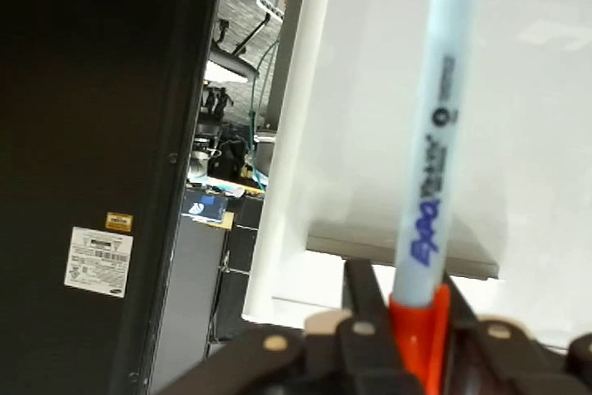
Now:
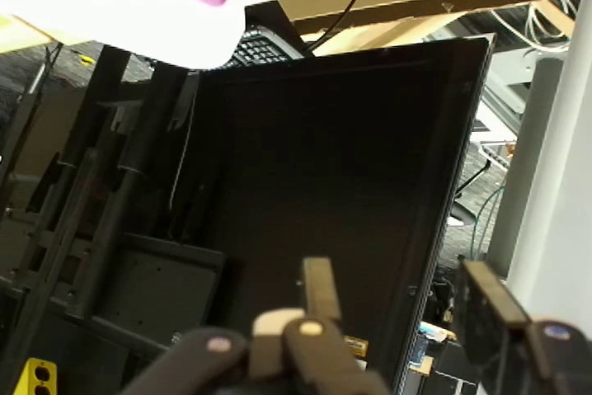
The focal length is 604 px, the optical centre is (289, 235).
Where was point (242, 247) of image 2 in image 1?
out of view
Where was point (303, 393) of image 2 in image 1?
on the gripper
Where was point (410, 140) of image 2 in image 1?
out of view
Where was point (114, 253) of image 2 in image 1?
out of view
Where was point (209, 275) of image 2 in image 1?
out of view
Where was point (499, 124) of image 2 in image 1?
out of view
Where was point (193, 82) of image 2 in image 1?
out of view
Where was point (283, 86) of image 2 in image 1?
out of view
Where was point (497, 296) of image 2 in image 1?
moved
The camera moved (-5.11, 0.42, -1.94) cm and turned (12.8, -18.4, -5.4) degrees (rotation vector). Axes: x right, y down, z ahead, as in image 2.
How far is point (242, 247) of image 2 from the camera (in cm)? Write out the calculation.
Match in image 1: out of view, so can't triangulate
Estimated depth ≈ 90.4 cm
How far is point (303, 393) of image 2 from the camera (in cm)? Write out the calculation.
Match in image 1: it moves with the camera, so can't triangulate
Estimated depth ≈ 10.3 cm
